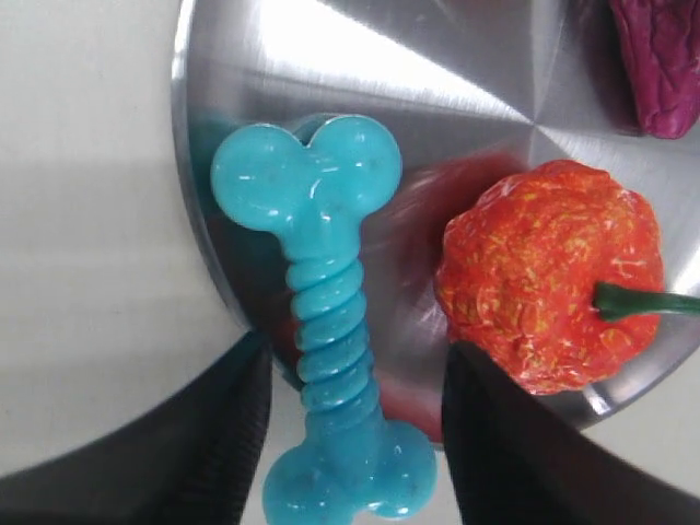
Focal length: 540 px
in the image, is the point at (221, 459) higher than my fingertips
no
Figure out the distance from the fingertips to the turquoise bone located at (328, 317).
4.5 cm
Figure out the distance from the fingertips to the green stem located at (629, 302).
9.6 cm
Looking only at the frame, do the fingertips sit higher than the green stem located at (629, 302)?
no
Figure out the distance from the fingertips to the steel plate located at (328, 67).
10.9 cm
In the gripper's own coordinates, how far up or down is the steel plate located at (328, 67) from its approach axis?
6.5 cm up
